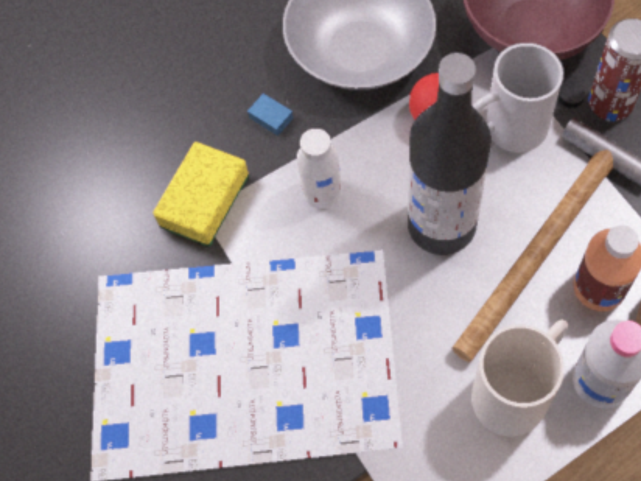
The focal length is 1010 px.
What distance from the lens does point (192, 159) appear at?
1105 mm

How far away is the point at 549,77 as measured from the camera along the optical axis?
1.071 meters

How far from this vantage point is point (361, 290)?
3.494 feet

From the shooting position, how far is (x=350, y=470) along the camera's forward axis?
39.10 inches

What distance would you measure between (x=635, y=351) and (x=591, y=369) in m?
0.058

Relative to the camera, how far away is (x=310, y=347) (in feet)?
3.424

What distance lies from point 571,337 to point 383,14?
0.450 metres

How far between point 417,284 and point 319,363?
0.131m

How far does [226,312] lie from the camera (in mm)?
1066

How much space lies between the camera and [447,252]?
107.0cm

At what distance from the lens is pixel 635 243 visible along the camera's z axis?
36.81 inches

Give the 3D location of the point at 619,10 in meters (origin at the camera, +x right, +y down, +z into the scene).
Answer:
(0.659, -0.508, 2.150)

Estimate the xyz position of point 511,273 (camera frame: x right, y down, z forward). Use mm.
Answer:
(197, 35, 1036)

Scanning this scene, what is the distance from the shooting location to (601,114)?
1.123 m

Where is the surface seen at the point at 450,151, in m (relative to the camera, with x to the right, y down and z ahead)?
(0.115, -0.079, 0.888)

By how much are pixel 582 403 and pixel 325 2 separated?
554 mm
